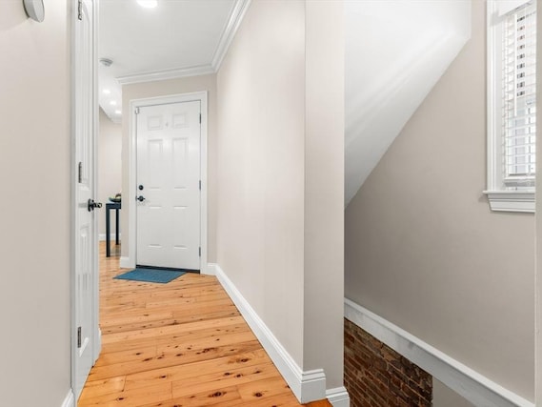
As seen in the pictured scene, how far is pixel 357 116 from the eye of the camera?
2295 millimetres

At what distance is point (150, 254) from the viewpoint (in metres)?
3.96

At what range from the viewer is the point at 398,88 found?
2.20 m

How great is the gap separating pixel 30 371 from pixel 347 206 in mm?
2855

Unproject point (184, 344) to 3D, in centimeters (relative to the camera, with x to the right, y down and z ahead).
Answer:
(-56, 91, 198)

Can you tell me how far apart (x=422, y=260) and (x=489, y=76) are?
53.2 inches

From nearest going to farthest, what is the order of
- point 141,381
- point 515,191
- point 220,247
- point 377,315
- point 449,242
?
point 141,381
point 515,191
point 449,242
point 377,315
point 220,247

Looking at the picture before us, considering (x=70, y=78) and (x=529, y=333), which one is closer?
(x=70, y=78)

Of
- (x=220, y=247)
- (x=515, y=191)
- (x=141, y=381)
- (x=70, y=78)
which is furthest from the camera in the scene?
(x=220, y=247)

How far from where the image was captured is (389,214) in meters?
2.77

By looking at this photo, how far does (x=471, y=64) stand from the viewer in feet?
6.75

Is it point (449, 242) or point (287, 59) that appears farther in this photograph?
point (449, 242)

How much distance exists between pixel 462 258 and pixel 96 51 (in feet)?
8.91

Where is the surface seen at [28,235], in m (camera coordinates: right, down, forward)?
(-0.74, 0.10, 0.91)

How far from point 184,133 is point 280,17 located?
2.40 m

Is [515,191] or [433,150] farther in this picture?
[433,150]

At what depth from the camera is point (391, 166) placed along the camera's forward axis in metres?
2.70

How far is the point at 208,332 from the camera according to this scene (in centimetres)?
216

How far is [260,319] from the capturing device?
2063 millimetres

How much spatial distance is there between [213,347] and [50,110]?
5.20 feet

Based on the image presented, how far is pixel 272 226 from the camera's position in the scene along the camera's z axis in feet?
6.11

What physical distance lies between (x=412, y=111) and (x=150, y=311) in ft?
8.69

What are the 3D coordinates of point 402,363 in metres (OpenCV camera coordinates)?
(1.10, 1.35, 2.66)
